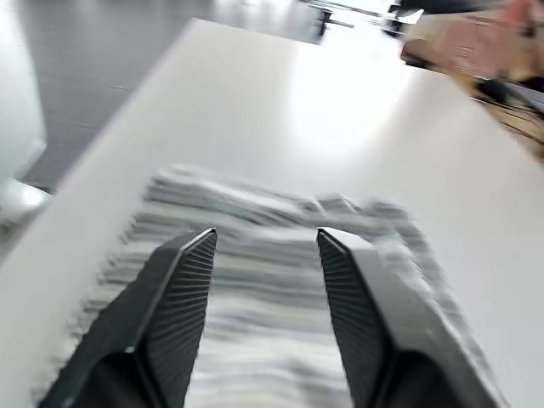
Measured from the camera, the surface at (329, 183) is 30.9 cm away.
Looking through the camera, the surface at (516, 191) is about 38.1 cm away.
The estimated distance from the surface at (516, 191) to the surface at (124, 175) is 52.5 cm.
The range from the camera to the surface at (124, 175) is 25.8 cm.
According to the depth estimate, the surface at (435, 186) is 34.8 cm from the camera.
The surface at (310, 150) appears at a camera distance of 35.1 cm.
